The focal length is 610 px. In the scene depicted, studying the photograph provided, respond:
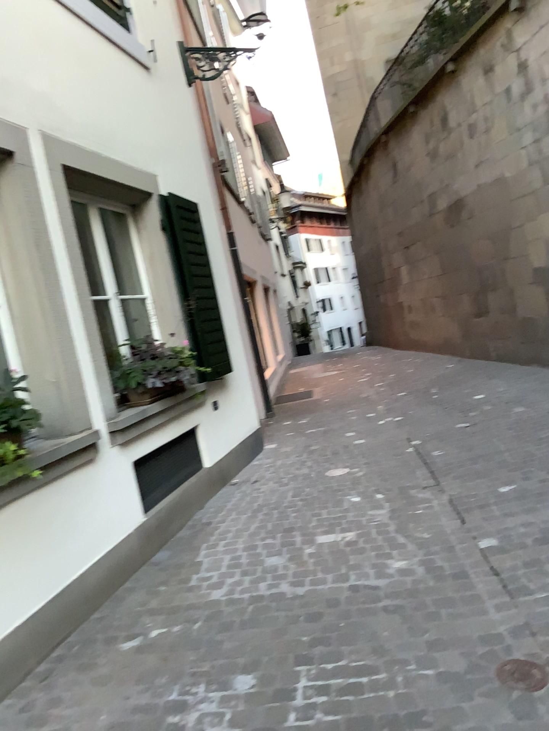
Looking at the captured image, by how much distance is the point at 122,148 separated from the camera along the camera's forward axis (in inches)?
178

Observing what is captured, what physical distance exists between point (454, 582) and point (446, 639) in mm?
469

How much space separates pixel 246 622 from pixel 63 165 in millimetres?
2788

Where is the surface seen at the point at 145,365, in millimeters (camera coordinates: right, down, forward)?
(-871, 55, 4168)

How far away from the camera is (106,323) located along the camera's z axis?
165 inches

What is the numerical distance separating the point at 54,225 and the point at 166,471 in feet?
6.16

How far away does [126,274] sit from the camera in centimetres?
450

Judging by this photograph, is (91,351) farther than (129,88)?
No

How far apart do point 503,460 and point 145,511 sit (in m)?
2.54

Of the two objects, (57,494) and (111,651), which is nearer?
(111,651)

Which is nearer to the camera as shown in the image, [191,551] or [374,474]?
[191,551]

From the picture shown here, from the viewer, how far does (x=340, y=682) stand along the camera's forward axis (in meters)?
2.22

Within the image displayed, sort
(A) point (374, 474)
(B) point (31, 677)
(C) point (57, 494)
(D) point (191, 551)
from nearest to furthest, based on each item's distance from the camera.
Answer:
(B) point (31, 677)
(C) point (57, 494)
(D) point (191, 551)
(A) point (374, 474)

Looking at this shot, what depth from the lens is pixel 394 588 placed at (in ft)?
9.39

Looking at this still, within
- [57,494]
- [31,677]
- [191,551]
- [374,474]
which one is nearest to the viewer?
[31,677]

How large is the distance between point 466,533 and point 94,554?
2020mm

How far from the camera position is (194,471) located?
4.77 meters

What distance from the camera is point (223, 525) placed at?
4062 millimetres

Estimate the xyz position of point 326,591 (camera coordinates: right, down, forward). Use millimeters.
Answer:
(255, 1128, 2938)

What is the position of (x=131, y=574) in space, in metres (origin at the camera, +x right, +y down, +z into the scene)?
(-0.81, 1.24, 3.49)

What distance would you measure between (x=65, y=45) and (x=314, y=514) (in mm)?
3447

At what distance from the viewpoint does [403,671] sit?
2234 mm

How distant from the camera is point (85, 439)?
131 inches
